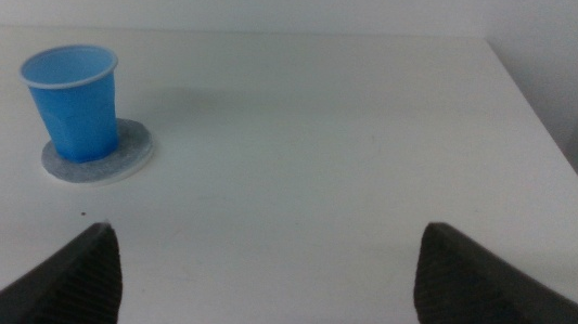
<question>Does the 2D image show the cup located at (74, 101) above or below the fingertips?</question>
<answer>In the 2D image, the cup located at (74, 101) is above the fingertips.</answer>
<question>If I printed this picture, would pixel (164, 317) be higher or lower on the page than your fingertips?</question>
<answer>Pixel (164, 317) is lower in the picture.</answer>
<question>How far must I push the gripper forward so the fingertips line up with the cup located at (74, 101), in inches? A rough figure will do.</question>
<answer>9 inches or so.</answer>
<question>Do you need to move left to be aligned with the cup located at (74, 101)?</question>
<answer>yes</answer>
